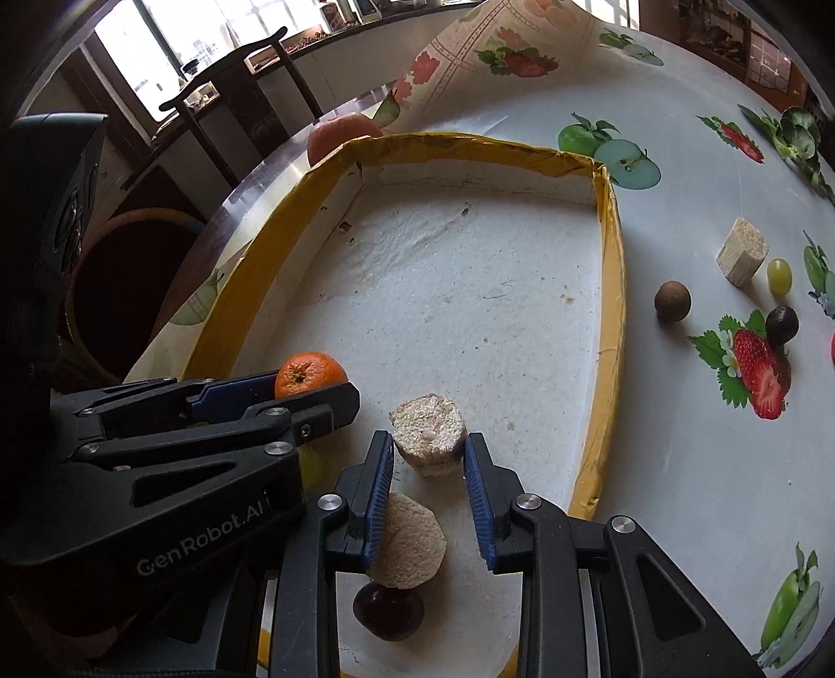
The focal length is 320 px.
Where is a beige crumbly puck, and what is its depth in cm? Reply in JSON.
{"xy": [429, 432], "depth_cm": 12.2}
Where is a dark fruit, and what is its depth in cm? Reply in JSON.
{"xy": [387, 610], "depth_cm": 9.2}
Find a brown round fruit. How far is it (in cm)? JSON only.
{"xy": [672, 300], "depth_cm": 12.4}
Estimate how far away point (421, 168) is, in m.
0.200
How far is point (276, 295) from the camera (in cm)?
18.3
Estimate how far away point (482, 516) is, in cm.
8.0
